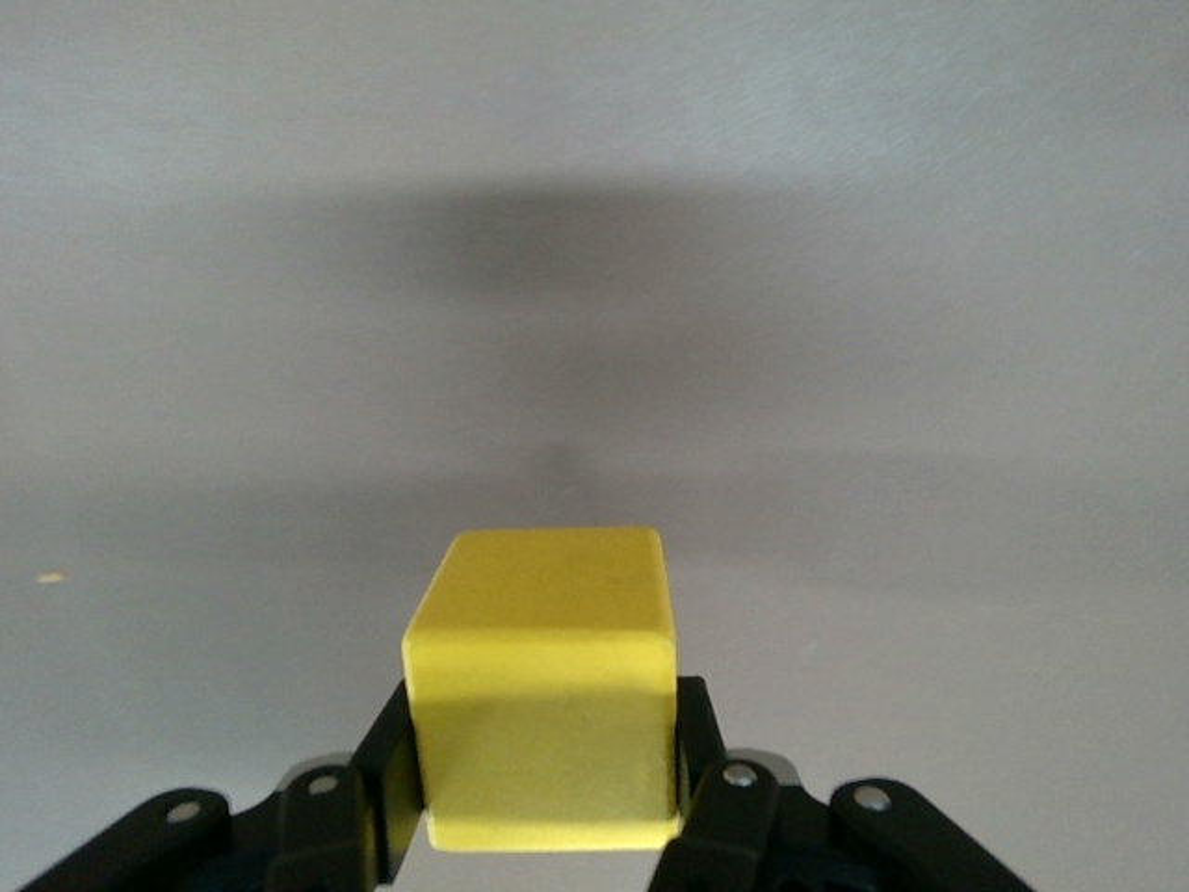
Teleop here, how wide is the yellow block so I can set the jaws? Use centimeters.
4.9 centimetres
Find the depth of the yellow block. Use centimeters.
12.8 centimetres
